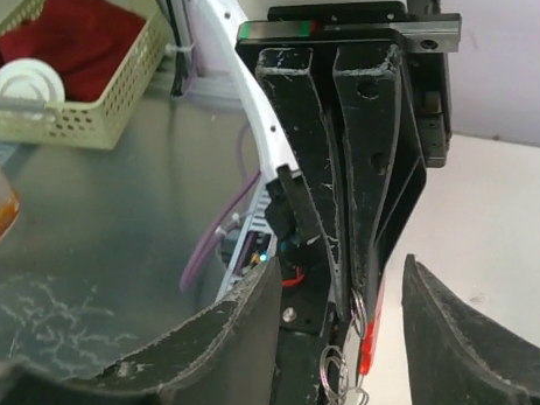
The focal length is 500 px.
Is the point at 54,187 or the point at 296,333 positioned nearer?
the point at 296,333

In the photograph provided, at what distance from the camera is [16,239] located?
24.78 inches

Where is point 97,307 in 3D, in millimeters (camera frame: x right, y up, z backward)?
(-179, -111, -561)

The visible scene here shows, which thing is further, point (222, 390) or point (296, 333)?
point (296, 333)

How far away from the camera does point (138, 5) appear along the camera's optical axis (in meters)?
0.838

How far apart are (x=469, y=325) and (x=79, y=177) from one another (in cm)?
66.3

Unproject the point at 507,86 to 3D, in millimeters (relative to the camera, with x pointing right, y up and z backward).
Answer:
(344, 168, -687)

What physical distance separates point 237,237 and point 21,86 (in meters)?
0.364

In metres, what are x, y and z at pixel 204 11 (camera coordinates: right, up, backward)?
(-0.058, 0.177, -0.482)

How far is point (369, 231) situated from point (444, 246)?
41.8 centimetres

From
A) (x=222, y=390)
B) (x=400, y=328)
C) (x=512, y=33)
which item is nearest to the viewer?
(x=222, y=390)

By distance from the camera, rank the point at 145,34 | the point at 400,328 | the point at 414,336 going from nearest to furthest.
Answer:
1. the point at 414,336
2. the point at 400,328
3. the point at 145,34

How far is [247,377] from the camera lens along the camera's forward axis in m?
0.093

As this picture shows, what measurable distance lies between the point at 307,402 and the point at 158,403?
46.4cm

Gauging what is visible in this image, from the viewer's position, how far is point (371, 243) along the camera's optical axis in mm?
208

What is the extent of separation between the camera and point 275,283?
12.7cm

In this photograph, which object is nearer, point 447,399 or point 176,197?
point 447,399

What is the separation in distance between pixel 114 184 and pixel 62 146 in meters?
0.110

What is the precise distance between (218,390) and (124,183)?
0.633m

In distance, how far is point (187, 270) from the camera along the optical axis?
1.881 ft

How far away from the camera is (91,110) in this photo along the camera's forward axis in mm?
653

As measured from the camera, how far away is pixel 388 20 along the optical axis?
0.166m

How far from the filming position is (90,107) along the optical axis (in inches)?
25.57
